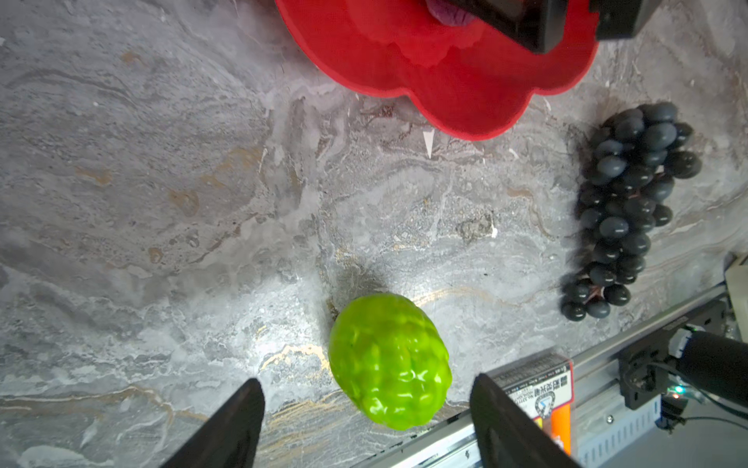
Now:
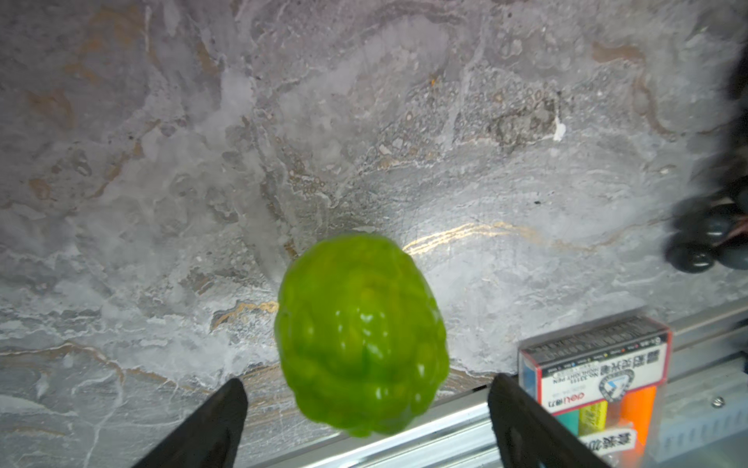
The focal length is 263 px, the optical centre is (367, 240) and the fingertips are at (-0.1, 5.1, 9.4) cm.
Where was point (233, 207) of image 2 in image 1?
[295, 272]
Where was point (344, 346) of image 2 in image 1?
[402, 359]
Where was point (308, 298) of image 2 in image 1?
[370, 332]
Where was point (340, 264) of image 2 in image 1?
[388, 311]
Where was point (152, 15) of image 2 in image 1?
[267, 153]
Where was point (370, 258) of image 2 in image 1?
[404, 307]
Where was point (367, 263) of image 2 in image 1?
[404, 309]
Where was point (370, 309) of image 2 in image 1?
[412, 338]
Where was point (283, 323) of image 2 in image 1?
[347, 352]
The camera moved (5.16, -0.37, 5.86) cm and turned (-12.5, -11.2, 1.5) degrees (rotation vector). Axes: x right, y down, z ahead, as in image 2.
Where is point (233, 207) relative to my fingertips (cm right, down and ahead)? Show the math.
Same point in image 1: (295, 272)
Lens distortion: small
With the camera's turn undone = (295, 272) rotated by (12.5, 11.2, -1.5) degrees = (349, 215)
Disparity in x = 349 - 233 = 116 px
Pixels from centre = 349 - 367 = -18 px
Depth = (focal length * move right - pixels from centre * move ahead) / disparity = (263 * 5.16 - (-18) * 5.86) / 116 = (1357.08 - (-105.48)) / 116 = 1462.56 / 116 = 12.6 cm
Right of the camera = (x - centre x) * depth / focal length = (233 - 367) * 12.6 / 263 = -6.4 cm
Down from the camera = (y - centre y) * depth / focal length = (207 - 240) * 12.6 / 263 = -1.6 cm
From the fingertips = (right, down, depth) - fingertips = (-6.4, -1.6, 12.6) - (-0.1, 5.1, 9.4) = (-6.3, -6.7, 3.2) cm
Between the fingers? no
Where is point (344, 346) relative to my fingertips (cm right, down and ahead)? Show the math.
Same point in image 1: (402, 359)
Lens distortion: small
With the camera's turn undone = (402, 359) rotated by (12.5, 11.2, -1.5) degrees = (454, 297)
Disparity in x = 454 - 344 = 110 px
Pixels from centre = 454 - 367 = 87 px
Depth = (focal length * move right - pixels from centre * move ahead) / disparity = (263 * 5.16 - 87 * 5.86) / 110 = (1357.08 - 509.82) / 110 = 847.26 / 110 = 7.7 cm
Right of the camera ≈ -0.6 cm
Down from the camera ≈ 2.9 cm
From the fingertips = (right, down, depth) - fingertips = (-0.6, 2.9, 7.7) - (-0.1, 5.1, 9.4) = (-0.5, -2.2, -1.7) cm
Between the fingers? no
